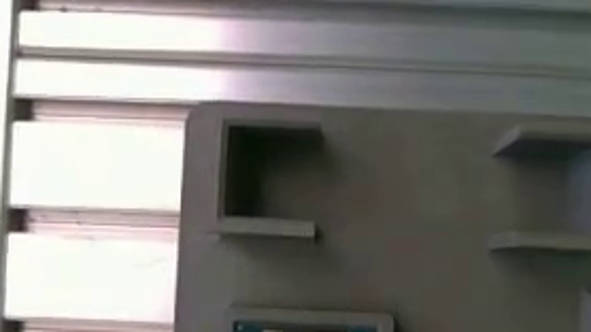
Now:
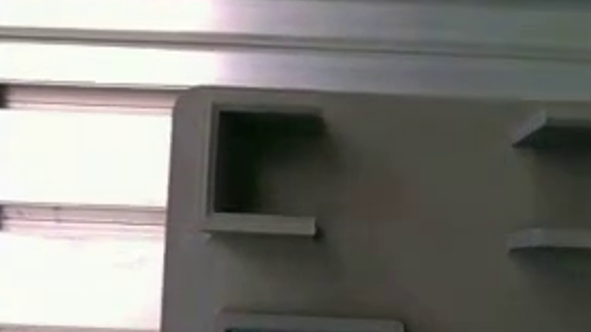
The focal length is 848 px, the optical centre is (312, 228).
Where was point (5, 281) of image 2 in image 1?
[33, 279]
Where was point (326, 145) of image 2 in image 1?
[325, 155]
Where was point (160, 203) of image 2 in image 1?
[174, 207]
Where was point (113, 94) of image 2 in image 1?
[131, 108]
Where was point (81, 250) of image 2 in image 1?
[102, 249]
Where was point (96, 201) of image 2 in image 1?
[115, 205]
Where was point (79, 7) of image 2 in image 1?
[100, 29]
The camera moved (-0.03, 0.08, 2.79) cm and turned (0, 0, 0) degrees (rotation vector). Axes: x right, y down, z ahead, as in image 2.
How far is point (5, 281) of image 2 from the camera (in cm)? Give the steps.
Match in image 1: (33, 279)
Lens distortion: small
With the camera's turn undone = (33, 279) rotated by (0, 0, 0) degrees = (33, 279)
Parallax in x = 33 − 5 = 28 px
Pixels from centre = 33 − 312 = -279 px
Depth = (focal length × move right − pixels from centre × move ahead) / parallax = (848 × (-0.03) − (-279) × 2.79) / 28 = (-25.44 − (-778.41)) / 28 = 752.97 / 28 = 26.9 cm
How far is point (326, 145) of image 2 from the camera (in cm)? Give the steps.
Match in image 1: (325, 155)
Lens distortion: small
With the camera's turn undone = (325, 155) rotated by (0, 0, 0) degrees = (325, 155)
Parallax in y = 155 − 145 = 10 px
Pixels from centre = 155 − 228 = -73 px
Depth = (focal length × move down − pixels from centre × move ahead) / parallax = (848 × 0.08 − (-73) × 2.79) / 10 = (67.84 − (-203.67)) / 10 = 271.51 / 10 = 27.2 cm
